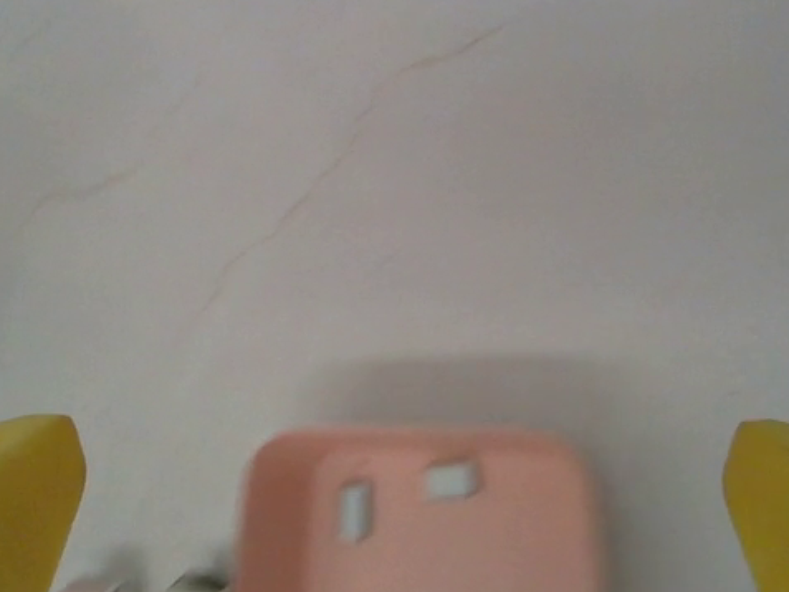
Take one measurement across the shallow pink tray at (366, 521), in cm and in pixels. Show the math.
Real size: about 13.7 cm
Edges: (243, 520), (597, 520)
Apparent size = 597 - 243 = 354 px
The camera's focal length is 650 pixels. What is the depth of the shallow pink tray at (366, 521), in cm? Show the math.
Distance = focal length * real size / apparent size = 650 * 13.7 / 354 = 25.2 cm
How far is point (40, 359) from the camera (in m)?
0.367
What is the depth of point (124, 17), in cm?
44.3
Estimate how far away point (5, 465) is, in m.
0.077
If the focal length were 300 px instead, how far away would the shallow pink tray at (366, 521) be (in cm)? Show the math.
Distance = focal length * real size / apparent size = 300 * 13.7 / 354 = 11.6 cm
